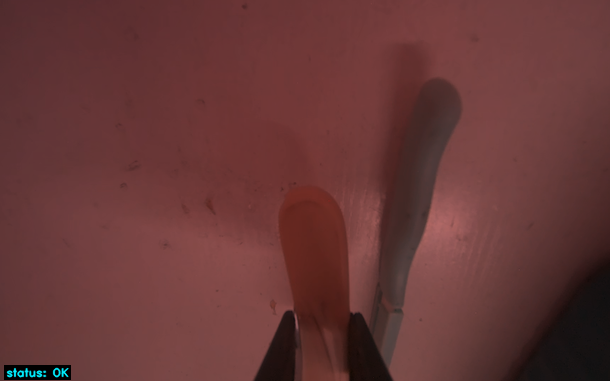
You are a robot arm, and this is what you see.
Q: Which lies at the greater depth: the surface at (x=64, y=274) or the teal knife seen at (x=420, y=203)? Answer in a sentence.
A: Comparing the teal knife seen at (x=420, y=203) and the surface at (x=64, y=274), the more distant object is the surface at (x=64, y=274).
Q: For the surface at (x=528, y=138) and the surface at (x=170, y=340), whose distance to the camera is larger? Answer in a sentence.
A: Of the two, the surface at (x=528, y=138) and the surface at (x=170, y=340), the farther is the surface at (x=170, y=340).
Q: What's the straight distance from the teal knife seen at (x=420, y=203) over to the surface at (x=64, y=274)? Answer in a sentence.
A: The distance separating the teal knife seen at (x=420, y=203) and the surface at (x=64, y=274) is roughly 7.4 inches.
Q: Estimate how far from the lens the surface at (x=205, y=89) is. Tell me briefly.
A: The scene depth at the surface at (x=205, y=89) is 3.5 inches.
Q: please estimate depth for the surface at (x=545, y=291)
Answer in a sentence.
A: From the lens, the surface at (x=545, y=291) is about 4.1 inches away.
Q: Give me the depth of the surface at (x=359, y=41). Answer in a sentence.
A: The surface at (x=359, y=41) appears at a camera distance of 3.0 inches.
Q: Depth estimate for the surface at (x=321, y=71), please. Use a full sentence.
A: The distance from the camera to the surface at (x=321, y=71) comes out to 3.2 inches.
